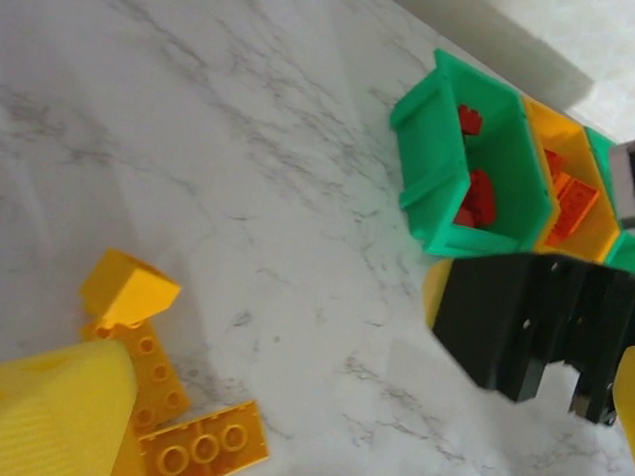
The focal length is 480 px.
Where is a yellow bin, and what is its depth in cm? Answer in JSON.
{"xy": [560, 134], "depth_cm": 56.1}
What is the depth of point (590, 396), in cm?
18.5
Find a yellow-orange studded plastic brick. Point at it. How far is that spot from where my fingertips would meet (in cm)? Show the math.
Where the fingertips would meet: at (374, 368), depth ≈ 9.5 cm
Yellow-orange studded plastic brick: at (189, 454), depth ≈ 24.1 cm
Forward = object depth - fingertip depth = 24.1 - 9.5 = 14.6 cm
Right of the fingertips ≈ -9.2 cm
Down from the fingertips ≈ 9.0 cm
Distance = √(forward² + right² + down²) = √(14.6² + (-9.2)² + 9.0²) = 19.5 cm
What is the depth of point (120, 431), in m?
0.091
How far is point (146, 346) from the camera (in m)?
0.257
